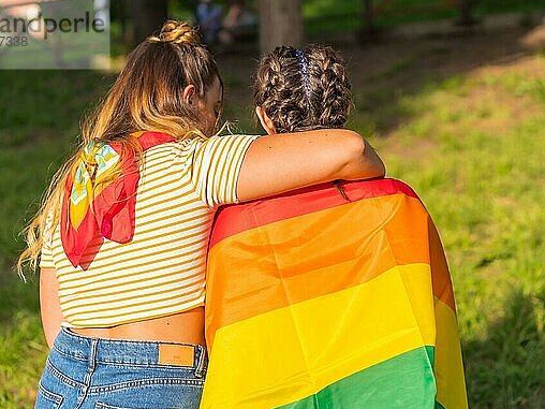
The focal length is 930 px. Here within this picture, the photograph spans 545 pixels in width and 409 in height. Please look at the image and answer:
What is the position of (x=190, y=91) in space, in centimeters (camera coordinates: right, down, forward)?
(-21, -29, 238)

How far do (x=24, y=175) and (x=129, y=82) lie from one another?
6.08 metres

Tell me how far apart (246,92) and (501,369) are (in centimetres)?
703

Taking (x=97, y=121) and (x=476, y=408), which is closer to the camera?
(x=97, y=121)

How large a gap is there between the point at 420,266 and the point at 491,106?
668 cm

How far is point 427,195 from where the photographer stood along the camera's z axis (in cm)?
659

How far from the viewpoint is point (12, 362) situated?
4641 mm

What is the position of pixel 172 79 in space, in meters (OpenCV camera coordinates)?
(-0.25, -0.32, 2.36)

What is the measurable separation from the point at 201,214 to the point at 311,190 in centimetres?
28

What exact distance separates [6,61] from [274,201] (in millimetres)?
12795

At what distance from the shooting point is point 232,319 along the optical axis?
7.44 feet

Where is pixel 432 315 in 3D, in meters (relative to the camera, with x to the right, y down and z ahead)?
(0.40, 0.28, 2.33)

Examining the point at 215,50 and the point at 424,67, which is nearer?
the point at 424,67

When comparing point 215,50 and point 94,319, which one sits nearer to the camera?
point 94,319

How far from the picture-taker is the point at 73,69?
43.8 ft

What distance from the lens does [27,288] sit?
18.1ft

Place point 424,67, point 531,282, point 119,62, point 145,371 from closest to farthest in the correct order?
point 145,371, point 531,282, point 424,67, point 119,62

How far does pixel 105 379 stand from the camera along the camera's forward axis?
2.24m

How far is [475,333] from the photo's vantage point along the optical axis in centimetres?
463

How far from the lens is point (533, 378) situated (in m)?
4.22

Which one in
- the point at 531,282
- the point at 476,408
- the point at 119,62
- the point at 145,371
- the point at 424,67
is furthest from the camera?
the point at 119,62

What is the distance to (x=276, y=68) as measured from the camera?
2.39 metres

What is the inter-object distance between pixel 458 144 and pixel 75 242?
19.2 ft
